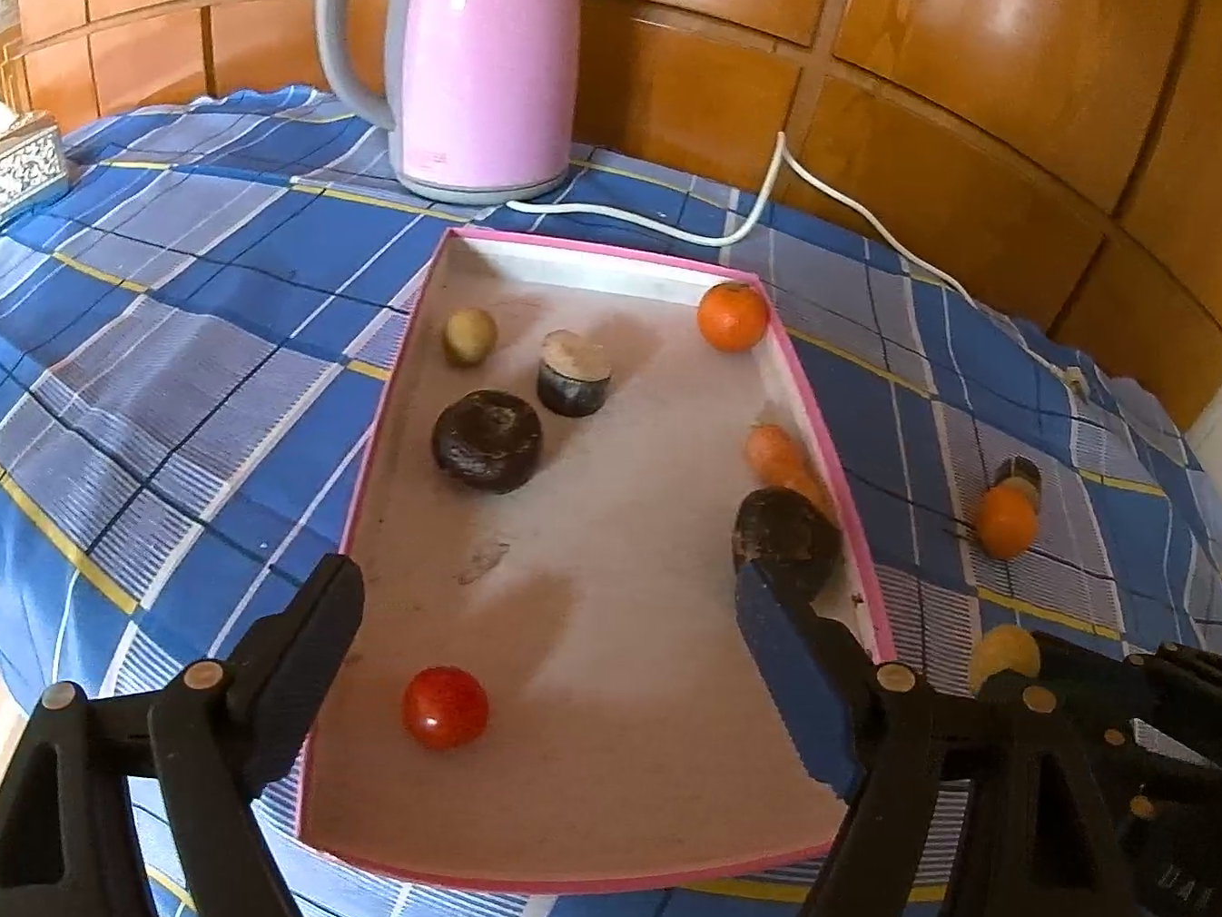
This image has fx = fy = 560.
is the small tan fruit at column 469, row 335 thinner than 1 cm across
Answer: No
depth check: the pink kettle at column 479, row 46 vs the tray at column 813, row 429, which is farther
Answer: pink kettle
Camera-wise, the red tomato at column 443, row 706 or the carrot at column 778, row 457, which is closer?
Answer: red tomato
